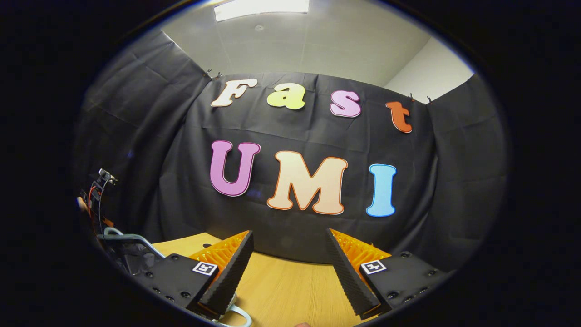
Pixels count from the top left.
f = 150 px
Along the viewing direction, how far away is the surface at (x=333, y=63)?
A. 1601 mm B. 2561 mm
A.
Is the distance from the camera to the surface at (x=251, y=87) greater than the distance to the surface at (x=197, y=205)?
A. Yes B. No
A.
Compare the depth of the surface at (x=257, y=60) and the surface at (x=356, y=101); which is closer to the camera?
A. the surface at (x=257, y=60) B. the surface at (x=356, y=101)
B.
